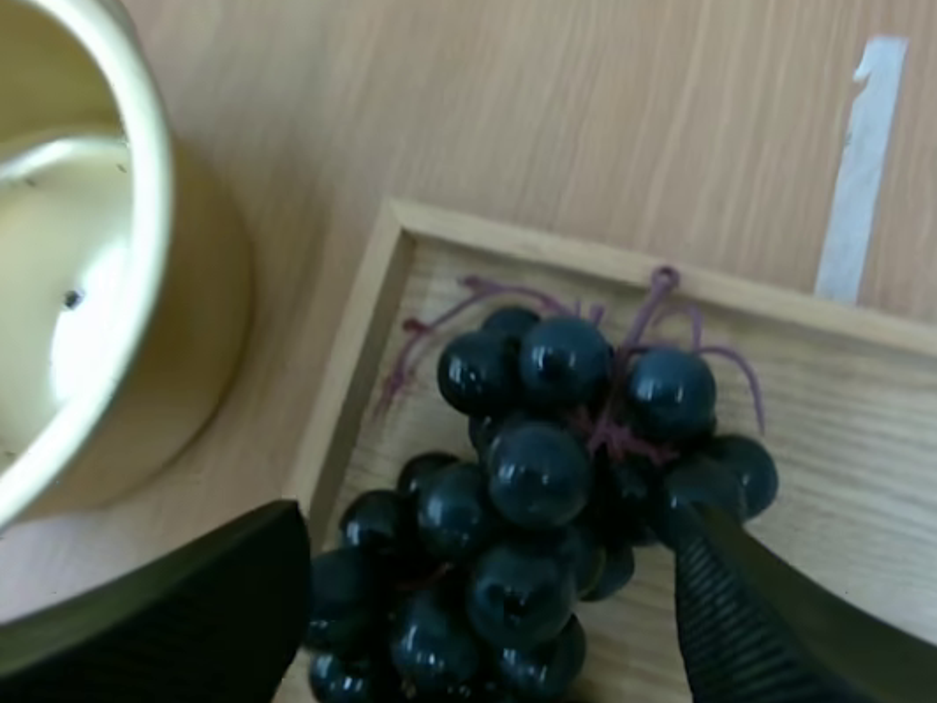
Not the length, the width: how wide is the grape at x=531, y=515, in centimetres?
2.1

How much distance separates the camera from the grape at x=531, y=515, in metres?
0.133

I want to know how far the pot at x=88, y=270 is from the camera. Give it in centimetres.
22.7

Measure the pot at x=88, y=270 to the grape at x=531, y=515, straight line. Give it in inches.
7.5

